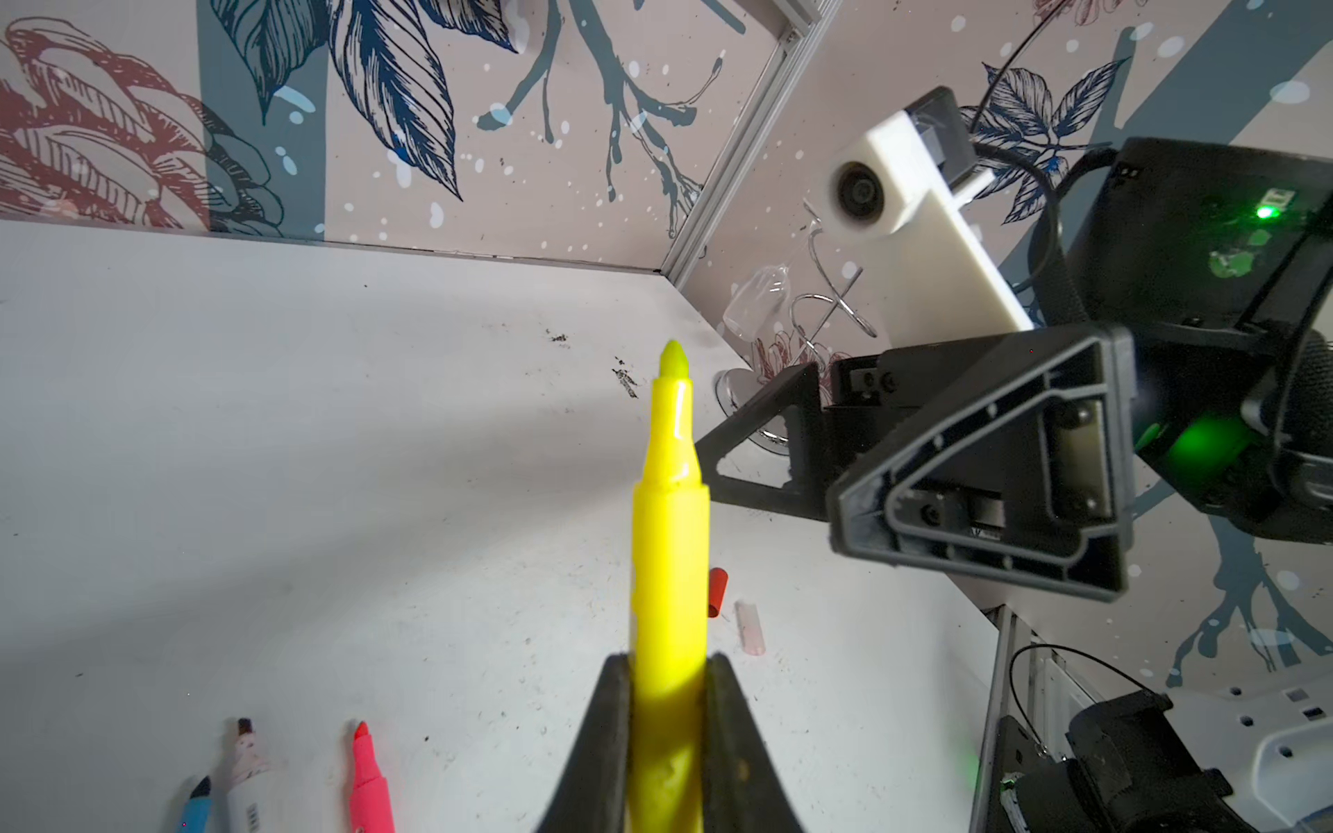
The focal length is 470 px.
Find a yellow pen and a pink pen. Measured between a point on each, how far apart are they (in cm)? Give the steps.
Yellow pen: pixel (668, 597), depth ≈ 8.2 cm
Pink pen: pixel (372, 805), depth ≈ 20.6 cm
Offset across the image ≈ 18.6 cm
Depth offset = 20.6 − 8.2 = 12.4 cm
Distance = √(offset across the image² + depth offset²) = √(18.6² + 12.4²) = 22.4 cm
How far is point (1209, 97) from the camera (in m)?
0.46
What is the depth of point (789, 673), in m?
0.39
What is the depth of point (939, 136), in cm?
15.1
